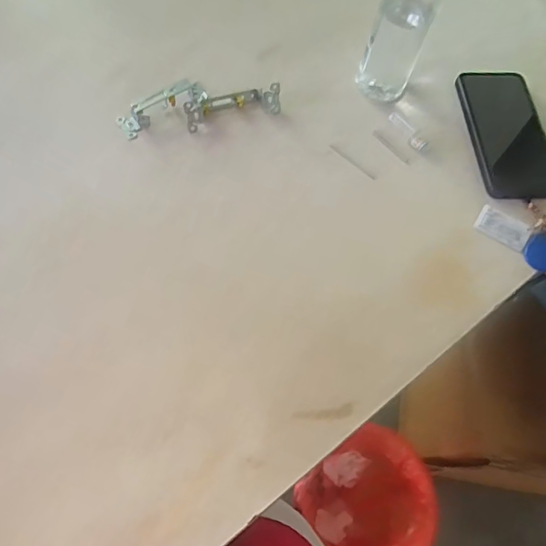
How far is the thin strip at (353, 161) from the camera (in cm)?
46.9
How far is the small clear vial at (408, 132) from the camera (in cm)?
47.8
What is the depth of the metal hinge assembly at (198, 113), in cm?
48.3
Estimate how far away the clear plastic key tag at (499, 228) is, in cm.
43.3
